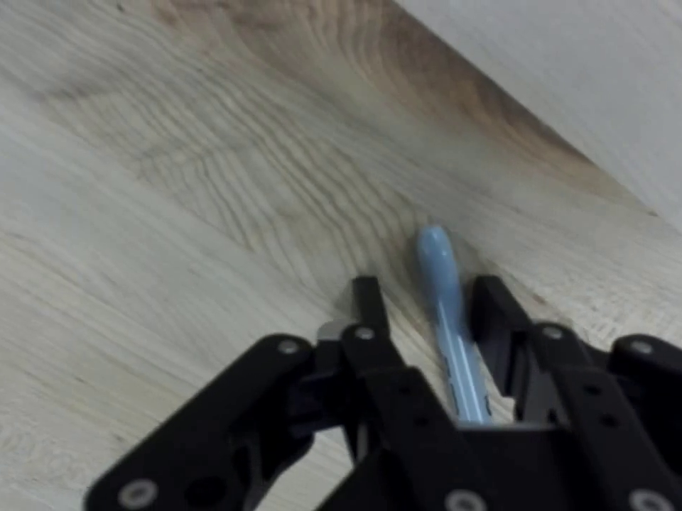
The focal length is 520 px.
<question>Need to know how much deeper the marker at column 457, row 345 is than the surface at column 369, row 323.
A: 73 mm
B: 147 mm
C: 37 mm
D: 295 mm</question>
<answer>C</answer>
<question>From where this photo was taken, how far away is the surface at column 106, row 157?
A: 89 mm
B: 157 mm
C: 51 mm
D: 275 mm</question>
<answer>B</answer>
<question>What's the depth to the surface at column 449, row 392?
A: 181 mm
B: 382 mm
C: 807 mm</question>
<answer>A</answer>
